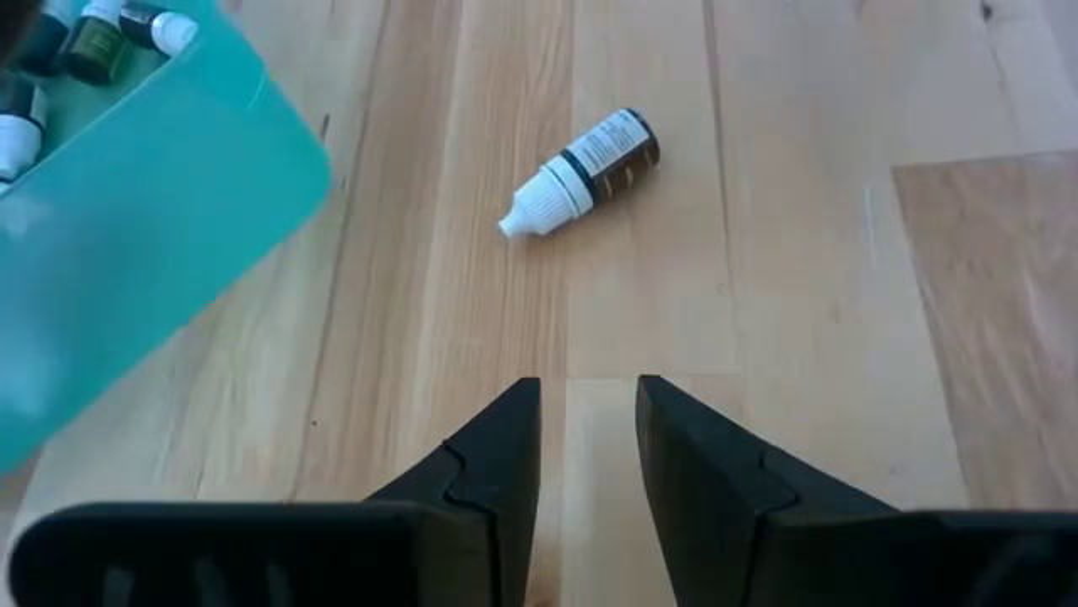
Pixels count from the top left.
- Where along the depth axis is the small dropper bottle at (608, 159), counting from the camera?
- The z-distance from the camera to the small dropper bottle at (608, 159) is 14.7 centimeters.
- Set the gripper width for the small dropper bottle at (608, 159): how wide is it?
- The small dropper bottle at (608, 159) measures 1.7 centimeters across.
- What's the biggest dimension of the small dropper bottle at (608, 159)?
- Along its longest axis, the small dropper bottle at (608, 159) measures 4.8 centimeters.
